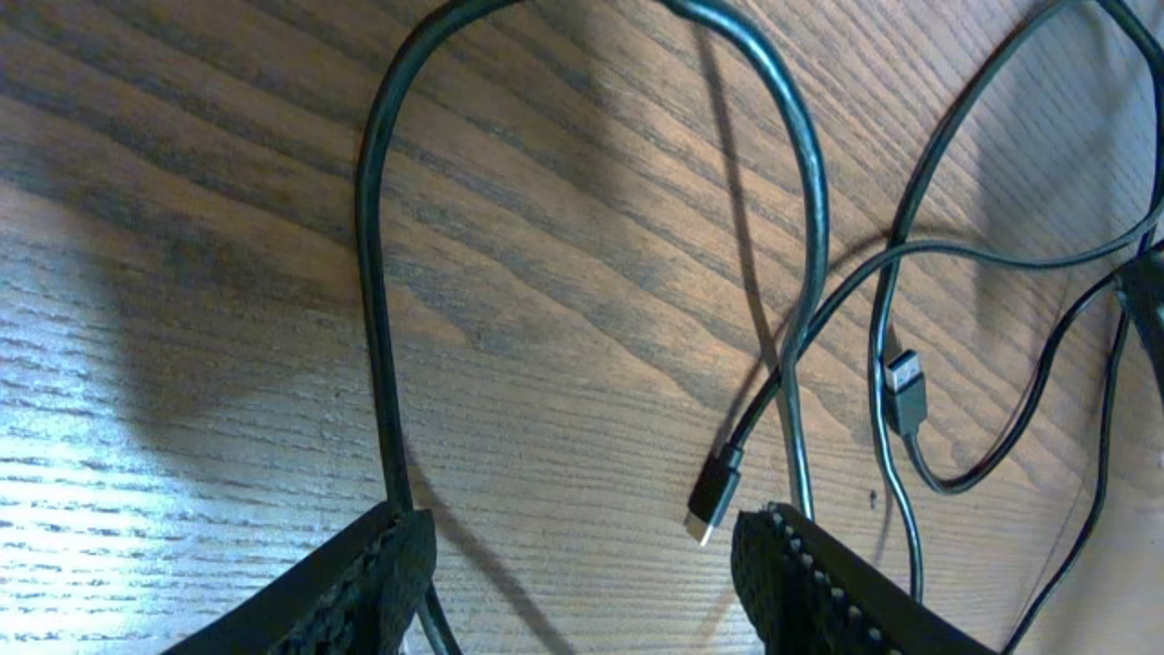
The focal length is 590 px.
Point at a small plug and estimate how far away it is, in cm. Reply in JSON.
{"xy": [717, 483], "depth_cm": 18.8}
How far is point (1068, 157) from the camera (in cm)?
26.5
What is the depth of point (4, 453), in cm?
10.0
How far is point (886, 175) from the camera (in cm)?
20.3
